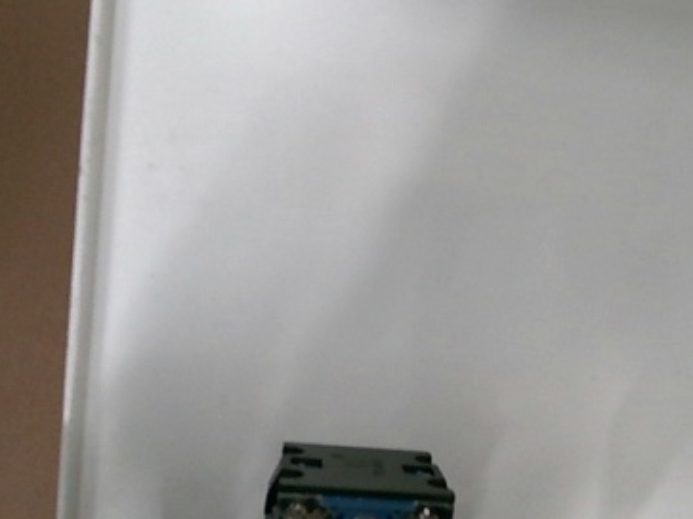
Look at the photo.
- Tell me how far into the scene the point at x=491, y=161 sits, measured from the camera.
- ~158 millimetres.
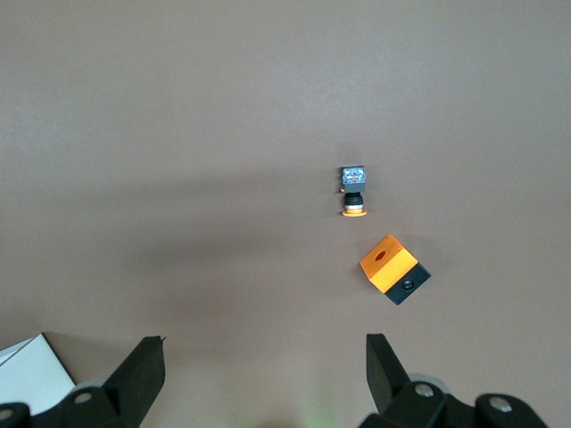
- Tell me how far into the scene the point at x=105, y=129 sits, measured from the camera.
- ~541 millimetres.
